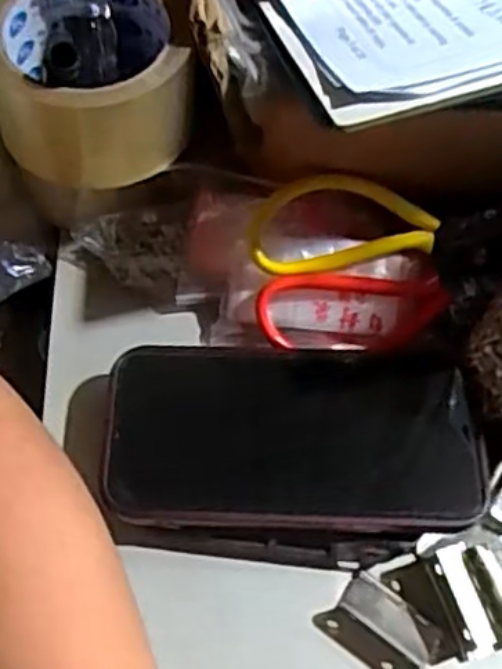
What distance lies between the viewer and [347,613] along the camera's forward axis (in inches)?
14.28

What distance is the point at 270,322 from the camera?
40.3 cm

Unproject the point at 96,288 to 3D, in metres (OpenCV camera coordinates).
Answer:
(-0.079, -0.024, 0.431)

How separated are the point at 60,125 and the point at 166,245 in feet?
0.308

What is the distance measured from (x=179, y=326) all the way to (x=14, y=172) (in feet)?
0.389

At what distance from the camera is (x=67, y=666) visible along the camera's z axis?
11.17 inches

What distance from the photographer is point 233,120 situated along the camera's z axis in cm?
39.0

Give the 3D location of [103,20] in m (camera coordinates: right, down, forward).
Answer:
(-0.070, -0.149, 0.394)

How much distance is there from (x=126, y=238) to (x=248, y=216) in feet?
0.210

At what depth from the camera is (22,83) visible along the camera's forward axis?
0.344m

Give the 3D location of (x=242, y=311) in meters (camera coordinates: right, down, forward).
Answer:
(-0.004, -0.011, 0.410)

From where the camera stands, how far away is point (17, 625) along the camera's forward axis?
287 millimetres

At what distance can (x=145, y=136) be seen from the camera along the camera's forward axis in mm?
375

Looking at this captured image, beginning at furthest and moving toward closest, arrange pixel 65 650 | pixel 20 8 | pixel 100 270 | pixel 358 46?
pixel 100 270 → pixel 20 8 → pixel 358 46 → pixel 65 650

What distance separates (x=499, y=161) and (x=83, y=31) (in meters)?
0.203

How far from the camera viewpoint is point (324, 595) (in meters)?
0.366

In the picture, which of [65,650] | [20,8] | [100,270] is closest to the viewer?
[65,650]

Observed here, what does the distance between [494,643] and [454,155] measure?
0.207 m

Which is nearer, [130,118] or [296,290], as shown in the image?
[130,118]

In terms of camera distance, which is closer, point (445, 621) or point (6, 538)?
point (6, 538)

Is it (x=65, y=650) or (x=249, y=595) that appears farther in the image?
(x=249, y=595)

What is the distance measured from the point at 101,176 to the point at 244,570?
188 millimetres

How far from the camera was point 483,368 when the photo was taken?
0.387m
